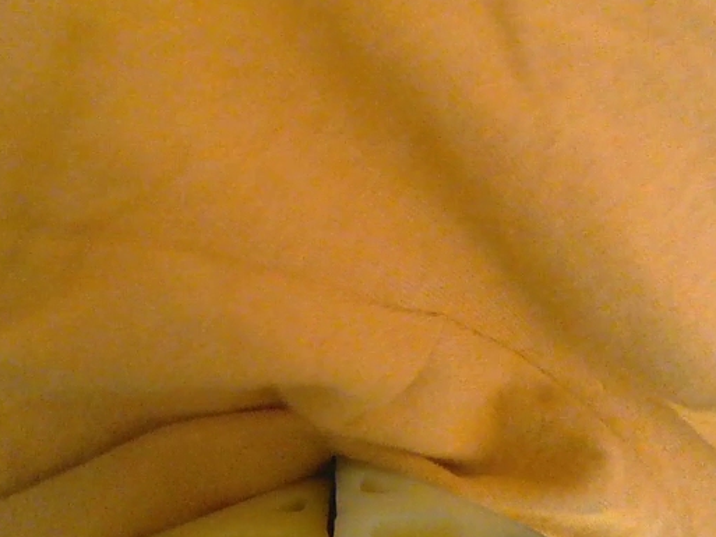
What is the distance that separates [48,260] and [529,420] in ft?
0.287

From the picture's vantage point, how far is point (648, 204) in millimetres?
106

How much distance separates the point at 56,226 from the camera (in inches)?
3.17

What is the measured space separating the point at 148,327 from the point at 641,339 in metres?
0.092

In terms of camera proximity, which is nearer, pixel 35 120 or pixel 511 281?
pixel 35 120

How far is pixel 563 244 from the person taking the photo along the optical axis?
101mm

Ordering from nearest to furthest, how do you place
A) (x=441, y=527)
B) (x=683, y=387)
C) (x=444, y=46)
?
(x=441, y=527), (x=444, y=46), (x=683, y=387)

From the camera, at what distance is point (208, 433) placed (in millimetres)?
84

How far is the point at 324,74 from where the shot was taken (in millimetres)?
90

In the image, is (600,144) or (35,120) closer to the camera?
(35,120)

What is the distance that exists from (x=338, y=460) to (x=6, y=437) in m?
0.051

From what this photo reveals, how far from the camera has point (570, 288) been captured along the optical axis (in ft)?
0.343

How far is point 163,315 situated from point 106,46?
0.136 ft

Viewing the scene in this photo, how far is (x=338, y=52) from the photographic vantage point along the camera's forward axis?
8.9 centimetres

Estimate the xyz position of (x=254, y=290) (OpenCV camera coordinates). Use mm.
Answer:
(-16, 3, 84)

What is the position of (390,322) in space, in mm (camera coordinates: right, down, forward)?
(5, 9, 93)

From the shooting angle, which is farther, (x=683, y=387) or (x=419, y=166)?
(x=683, y=387)

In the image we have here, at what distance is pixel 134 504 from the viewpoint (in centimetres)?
7.5

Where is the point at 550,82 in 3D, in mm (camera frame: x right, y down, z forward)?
(33, -32, 98)

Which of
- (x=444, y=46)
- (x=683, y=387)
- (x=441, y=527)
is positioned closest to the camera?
(x=441, y=527)

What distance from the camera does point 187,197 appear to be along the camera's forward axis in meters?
0.083

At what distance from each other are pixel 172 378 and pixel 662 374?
0.096m
